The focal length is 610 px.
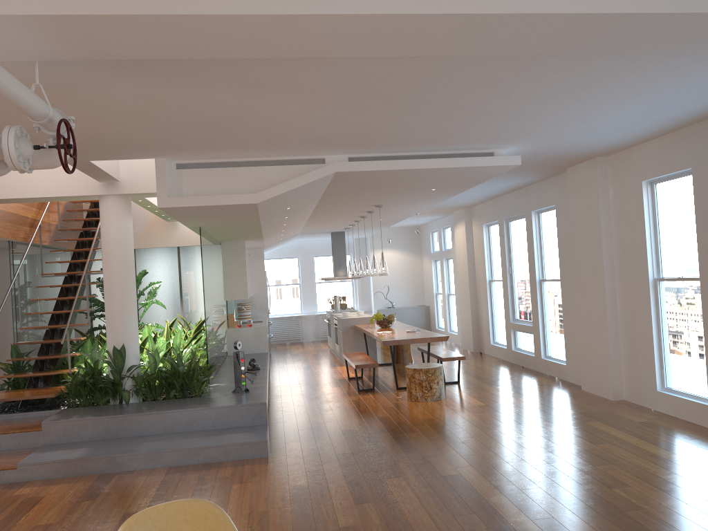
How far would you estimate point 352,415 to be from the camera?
684cm

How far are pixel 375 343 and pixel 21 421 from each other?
5951 mm

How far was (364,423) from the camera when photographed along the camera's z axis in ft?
21.2

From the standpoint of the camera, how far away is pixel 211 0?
8.04 feet

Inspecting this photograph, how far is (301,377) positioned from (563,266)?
4.39 metres

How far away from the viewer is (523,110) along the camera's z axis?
180 inches

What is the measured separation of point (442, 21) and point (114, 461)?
4.49 m

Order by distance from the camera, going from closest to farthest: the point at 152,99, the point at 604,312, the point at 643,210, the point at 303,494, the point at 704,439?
1. the point at 152,99
2. the point at 303,494
3. the point at 704,439
4. the point at 643,210
5. the point at 604,312

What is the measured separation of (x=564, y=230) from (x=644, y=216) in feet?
5.62

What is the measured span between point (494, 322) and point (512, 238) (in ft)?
5.78

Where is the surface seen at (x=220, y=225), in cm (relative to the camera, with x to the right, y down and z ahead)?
(-160, -48, 735)

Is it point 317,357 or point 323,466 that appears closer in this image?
point 323,466

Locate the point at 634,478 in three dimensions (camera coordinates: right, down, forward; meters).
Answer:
(1.98, 1.50, 4.32)

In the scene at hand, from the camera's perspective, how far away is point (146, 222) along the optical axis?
35.0 ft

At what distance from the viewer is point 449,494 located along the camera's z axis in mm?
4252

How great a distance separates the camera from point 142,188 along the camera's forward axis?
6.52m

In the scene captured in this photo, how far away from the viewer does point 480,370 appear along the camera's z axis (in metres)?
9.32

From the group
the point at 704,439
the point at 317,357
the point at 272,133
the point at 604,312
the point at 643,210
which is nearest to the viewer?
the point at 272,133

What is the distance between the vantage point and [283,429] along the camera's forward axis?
252 inches

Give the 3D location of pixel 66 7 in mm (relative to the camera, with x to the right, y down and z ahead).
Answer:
(-1112, -1000, 2373)

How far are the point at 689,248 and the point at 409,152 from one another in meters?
2.78

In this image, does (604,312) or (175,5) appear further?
(604,312)

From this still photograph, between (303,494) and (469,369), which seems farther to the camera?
(469,369)
